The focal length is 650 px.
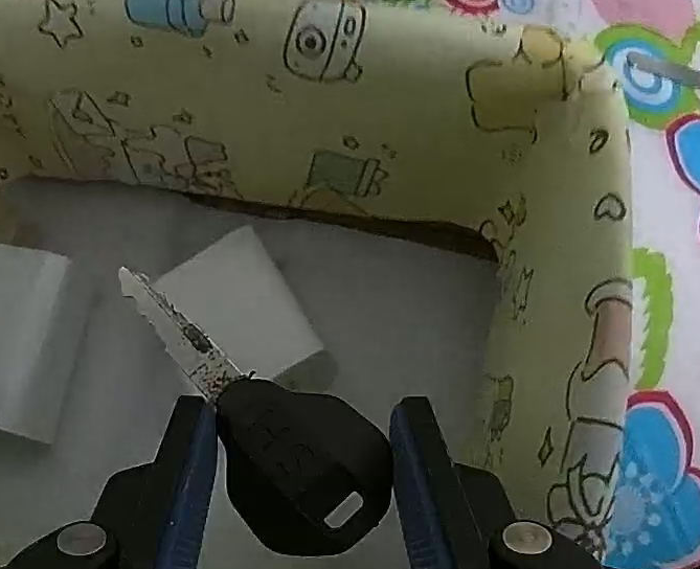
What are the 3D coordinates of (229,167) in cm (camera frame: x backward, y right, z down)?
(-18.2, -3.5, -3.4)

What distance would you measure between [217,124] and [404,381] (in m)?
0.093

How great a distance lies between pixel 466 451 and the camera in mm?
181

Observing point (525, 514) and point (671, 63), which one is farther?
point (671, 63)

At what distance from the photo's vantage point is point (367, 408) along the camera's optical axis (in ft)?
0.628

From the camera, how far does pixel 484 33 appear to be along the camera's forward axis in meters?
0.127

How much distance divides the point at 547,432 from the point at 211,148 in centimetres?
11.6

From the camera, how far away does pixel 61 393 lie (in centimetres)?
18.3

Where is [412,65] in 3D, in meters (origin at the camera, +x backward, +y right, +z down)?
(-0.134, 0.014, -0.047)

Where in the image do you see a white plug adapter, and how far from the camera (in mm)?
[249,308], 173 mm

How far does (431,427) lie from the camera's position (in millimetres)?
110

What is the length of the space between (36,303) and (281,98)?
94mm

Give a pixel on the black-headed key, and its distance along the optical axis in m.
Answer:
[300,463], 0.115 m

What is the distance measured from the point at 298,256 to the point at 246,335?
4.4 cm

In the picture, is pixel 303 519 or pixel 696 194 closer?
pixel 303 519

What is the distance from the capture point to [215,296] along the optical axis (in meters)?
0.176

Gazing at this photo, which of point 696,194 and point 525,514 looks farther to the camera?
point 696,194

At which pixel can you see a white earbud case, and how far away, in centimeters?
[255, 568], 17.5 centimeters

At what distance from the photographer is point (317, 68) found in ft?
0.456

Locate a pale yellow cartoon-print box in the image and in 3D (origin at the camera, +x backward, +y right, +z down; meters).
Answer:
[558,188], at (-0.136, 0.046, -0.021)

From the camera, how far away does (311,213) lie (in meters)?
0.211
